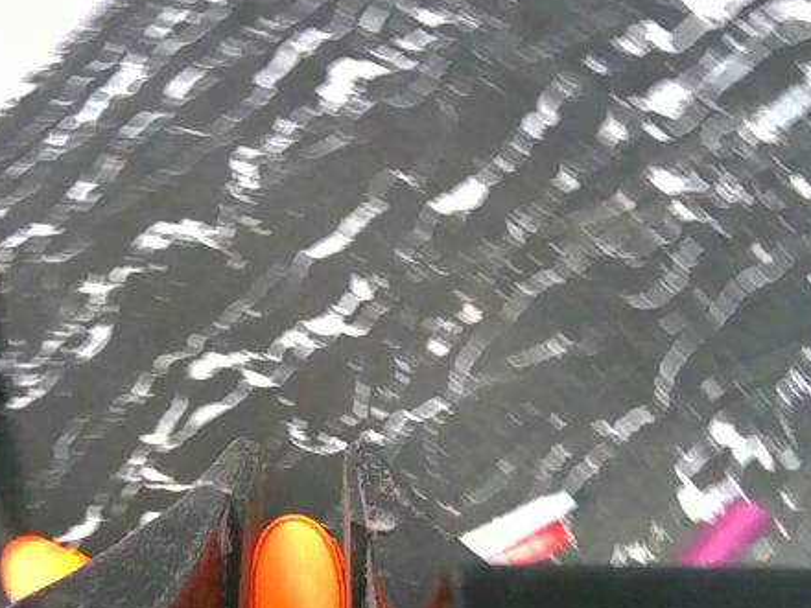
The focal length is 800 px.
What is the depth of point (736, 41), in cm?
38.7
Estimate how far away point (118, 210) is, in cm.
52.1
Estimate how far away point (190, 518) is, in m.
0.100
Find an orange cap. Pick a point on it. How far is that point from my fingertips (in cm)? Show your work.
Where the fingertips would meet: at (301, 456), depth: about 14.9 cm
Orange cap: at (41, 561), depth: about 18.5 cm
Forward = object depth - fingertip depth = 18.5 - 14.9 = 3.6 cm
Right of the fingertips: about -6.3 cm
Down from the fingertips: about 2.9 cm
Distance = sqrt(forward^2 + right^2 + down^2) = sqrt(3.6^2 + (-6.3)^2 + 2.9^2) = 7.8 cm
